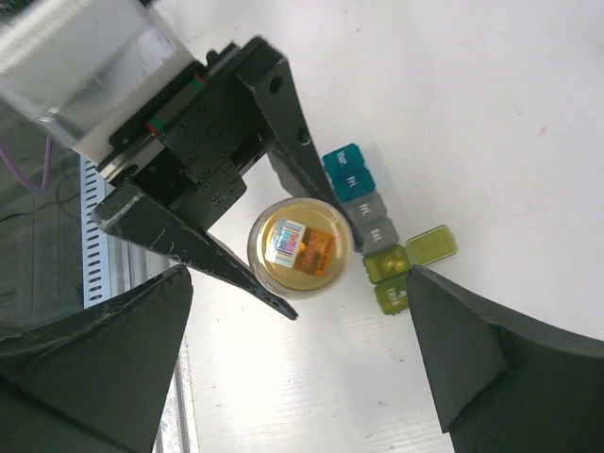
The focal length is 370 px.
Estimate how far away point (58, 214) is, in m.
1.515
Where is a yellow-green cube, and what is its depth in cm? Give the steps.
Position in the image: (391, 261)
Edge pixels: (367, 271), (407, 255)
Apparent span = sqrt((407 - 367)**2 + (271 - 255)**2) = 43 px
Physical span ~ 3.9 cm
Distance from the camera = focal length * physical span / apparent span = 370 * 3.9 / 43 = 33.6 cm
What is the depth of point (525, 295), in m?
0.327
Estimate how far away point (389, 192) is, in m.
0.381
